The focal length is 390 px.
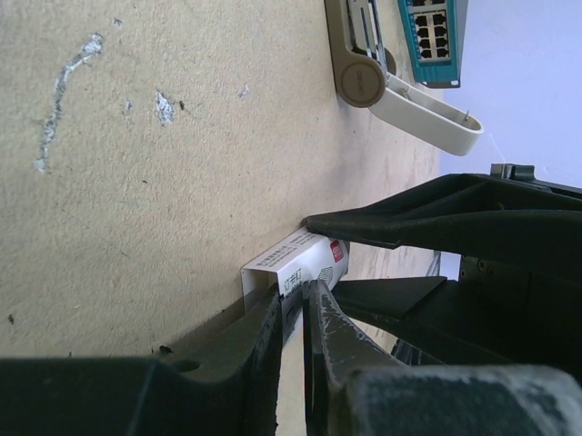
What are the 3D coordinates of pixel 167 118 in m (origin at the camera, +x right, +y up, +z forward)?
(-0.031, 0.025, 0.101)

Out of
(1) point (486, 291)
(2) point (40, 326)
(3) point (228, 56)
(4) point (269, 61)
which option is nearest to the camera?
(2) point (40, 326)

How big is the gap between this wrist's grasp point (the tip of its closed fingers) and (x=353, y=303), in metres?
0.03

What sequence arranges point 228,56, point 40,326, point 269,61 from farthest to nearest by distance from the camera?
point 269,61, point 228,56, point 40,326

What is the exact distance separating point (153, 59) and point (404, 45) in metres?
0.30

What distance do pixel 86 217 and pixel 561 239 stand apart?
0.12 m

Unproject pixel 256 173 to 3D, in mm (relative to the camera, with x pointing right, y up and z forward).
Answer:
(-12, 16, 140)

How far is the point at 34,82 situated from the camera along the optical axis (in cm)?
7.2

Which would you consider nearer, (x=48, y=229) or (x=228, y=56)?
(x=48, y=229)

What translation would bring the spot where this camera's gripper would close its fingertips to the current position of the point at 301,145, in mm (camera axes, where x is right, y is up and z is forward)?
(1, 58, 23)

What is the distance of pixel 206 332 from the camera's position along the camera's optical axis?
122 millimetres

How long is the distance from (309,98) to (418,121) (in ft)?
0.19

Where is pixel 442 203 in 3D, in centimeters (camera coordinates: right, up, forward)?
(6.3, 0.6, 15.9)

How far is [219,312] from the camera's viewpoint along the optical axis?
127 mm

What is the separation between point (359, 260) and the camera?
0.27 meters

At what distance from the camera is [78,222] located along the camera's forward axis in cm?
8.2

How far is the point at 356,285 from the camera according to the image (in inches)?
7.07

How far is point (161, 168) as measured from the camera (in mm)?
100

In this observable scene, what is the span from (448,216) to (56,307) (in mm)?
118

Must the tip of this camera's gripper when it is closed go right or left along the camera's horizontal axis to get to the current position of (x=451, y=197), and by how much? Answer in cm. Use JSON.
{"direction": "right", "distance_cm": 6.4}

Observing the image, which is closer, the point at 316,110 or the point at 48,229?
the point at 48,229

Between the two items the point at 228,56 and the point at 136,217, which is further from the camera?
the point at 228,56

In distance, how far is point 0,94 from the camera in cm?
6.8

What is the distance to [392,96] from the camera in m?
0.19

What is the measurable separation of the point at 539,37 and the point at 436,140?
1.765 ft

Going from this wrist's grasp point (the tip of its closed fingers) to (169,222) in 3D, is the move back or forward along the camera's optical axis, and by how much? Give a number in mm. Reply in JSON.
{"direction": "back", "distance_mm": 44}

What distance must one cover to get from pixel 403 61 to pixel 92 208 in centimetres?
31.9
